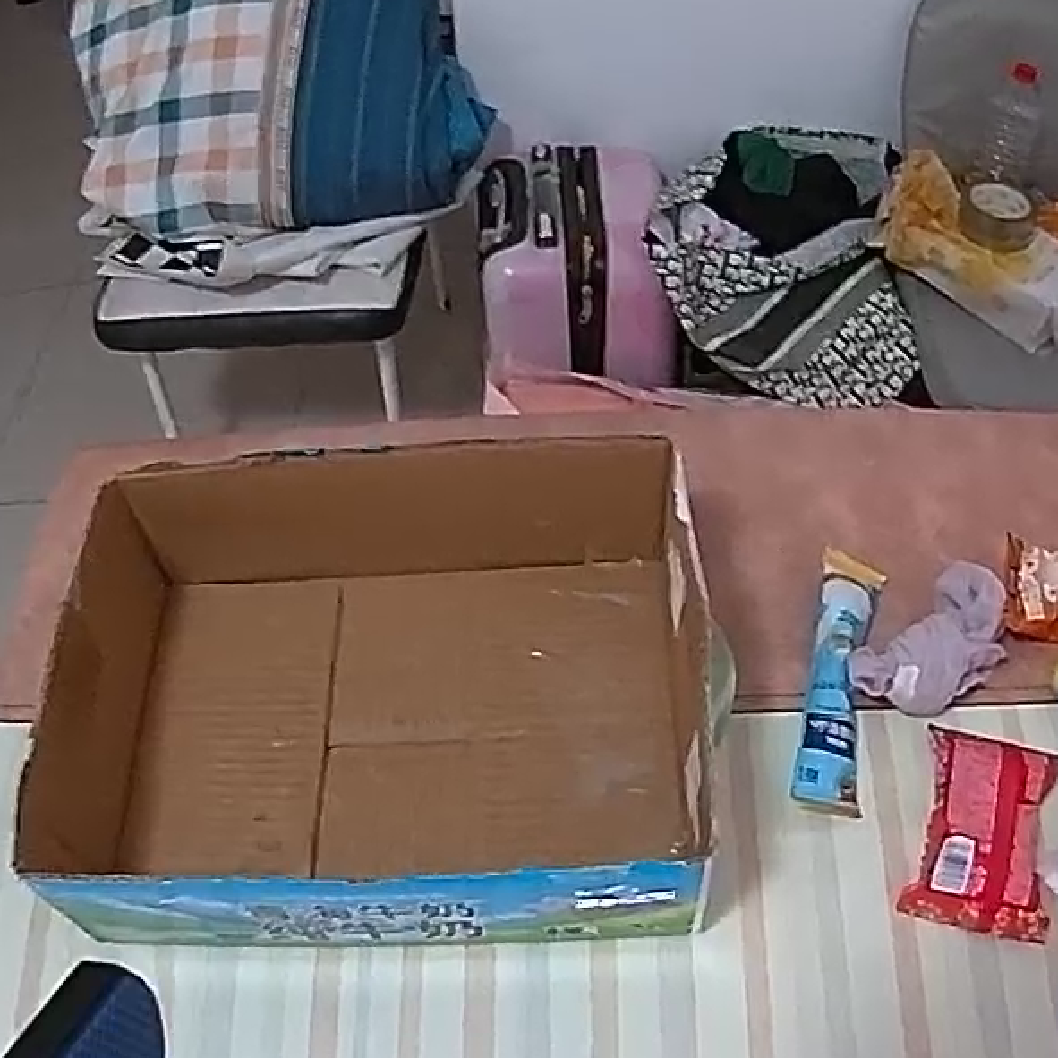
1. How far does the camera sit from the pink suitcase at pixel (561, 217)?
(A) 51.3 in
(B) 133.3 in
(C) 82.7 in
A
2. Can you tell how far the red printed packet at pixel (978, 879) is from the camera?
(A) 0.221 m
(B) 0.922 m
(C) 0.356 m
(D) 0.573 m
D
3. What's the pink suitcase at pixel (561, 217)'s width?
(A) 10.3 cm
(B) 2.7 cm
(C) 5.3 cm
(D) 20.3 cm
D
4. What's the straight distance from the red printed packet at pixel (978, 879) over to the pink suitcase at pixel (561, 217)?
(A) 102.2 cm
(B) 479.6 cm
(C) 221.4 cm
A
